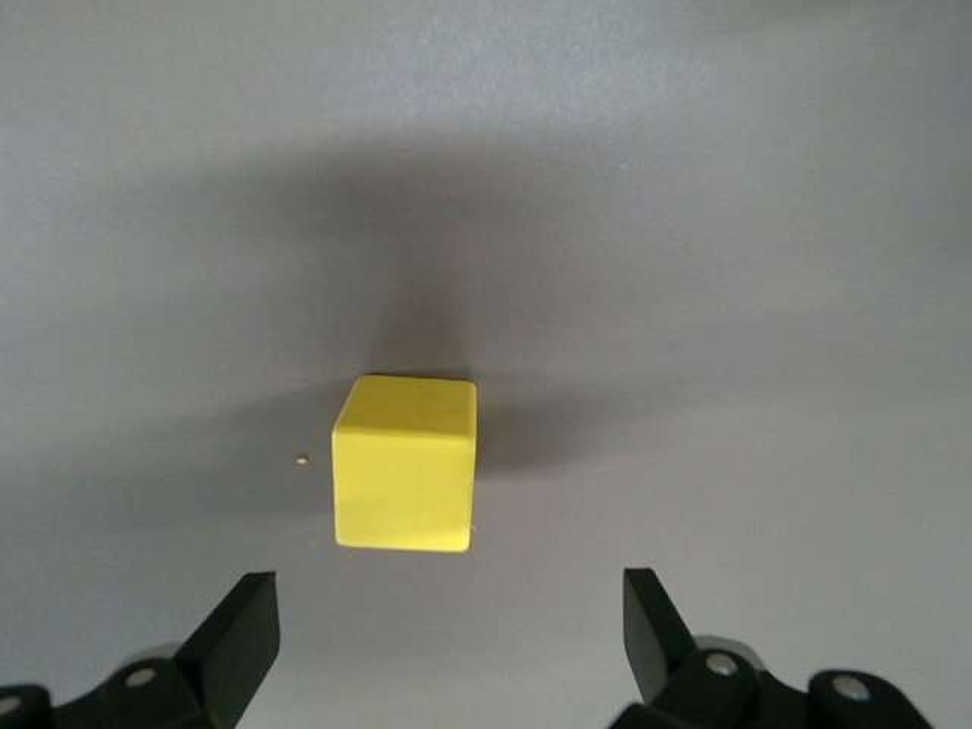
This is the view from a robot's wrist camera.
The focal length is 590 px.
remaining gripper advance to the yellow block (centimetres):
4.3
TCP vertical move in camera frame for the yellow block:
up
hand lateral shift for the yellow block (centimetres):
1.9 to the left
